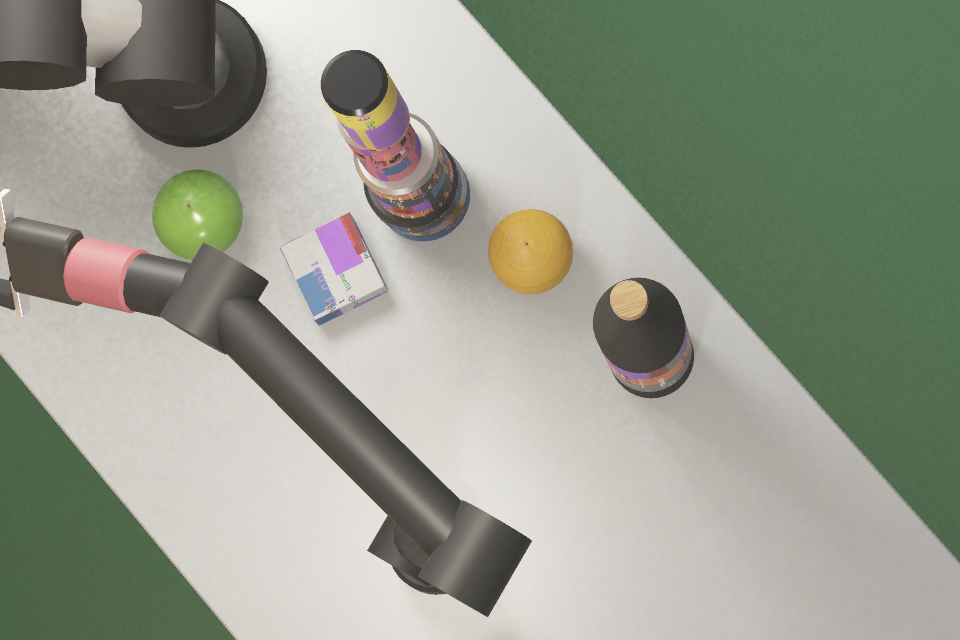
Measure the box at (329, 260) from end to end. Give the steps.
Actual span: about 8.1 cm
Opposite edges: (314, 229), (352, 308)
Span in the image = sqrt((352 - 314)^2 + (308 - 229)^2) = 88 px
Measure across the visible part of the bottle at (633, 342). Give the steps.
Actual span: about 7.3 cm
Opposite edges: (605, 357), (683, 318)
Span in the image = sqrt((683 - 605)^2 + (357 - 318)^2) = 87 px
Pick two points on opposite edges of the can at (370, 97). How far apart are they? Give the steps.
Actual span: about 5.0 cm
Opposite edges: (337, 117), (393, 84)
Span in the image = sqrt((393 - 337)^2 + (117 - 84)^2) = 65 px
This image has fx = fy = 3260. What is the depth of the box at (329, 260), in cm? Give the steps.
Depth = focal length * actual span / span in the image = 3260 * 8.1 / 88 = 300.1 cm
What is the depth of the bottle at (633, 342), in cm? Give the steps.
Depth = focal length * actual span / span in the image = 3260 * 7.3 / 87 = 273.5 cm
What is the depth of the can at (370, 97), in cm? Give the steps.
Depth = focal length * actual span / span in the image = 3260 * 5.0 / 65 = 250.8 cm
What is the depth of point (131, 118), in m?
2.977
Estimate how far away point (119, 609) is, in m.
3.829
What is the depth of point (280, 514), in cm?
293.3
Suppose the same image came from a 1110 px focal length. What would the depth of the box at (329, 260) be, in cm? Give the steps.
Depth = focal length * actual span / span in the image = 1110 * 8.1 / 88 = 102.2 cm
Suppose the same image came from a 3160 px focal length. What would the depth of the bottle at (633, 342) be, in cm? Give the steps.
Depth = focal length * actual span / span in the image = 3160 * 7.3 / 87 = 265.1 cm
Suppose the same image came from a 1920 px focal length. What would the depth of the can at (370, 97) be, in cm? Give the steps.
Depth = focal length * actual span / span in the image = 1920 * 5.0 / 65 = 147.7 cm
